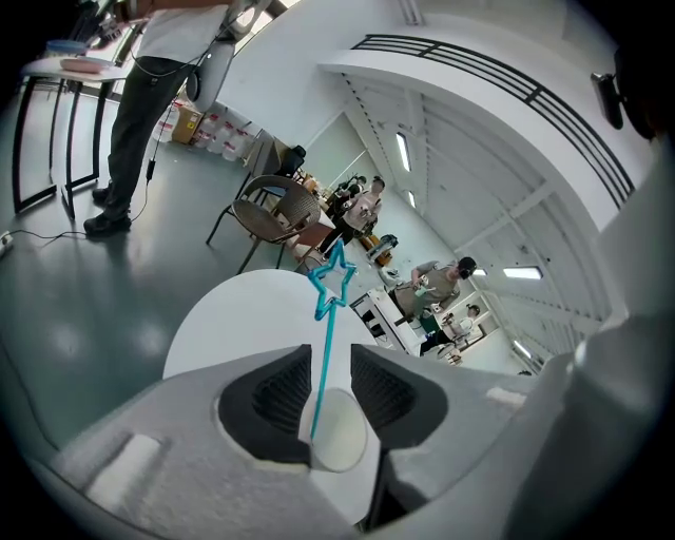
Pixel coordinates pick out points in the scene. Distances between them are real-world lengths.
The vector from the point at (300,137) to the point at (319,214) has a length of 339 centimeters.
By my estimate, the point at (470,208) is 264 centimeters from the camera.
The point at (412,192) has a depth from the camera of 461 centimeters.
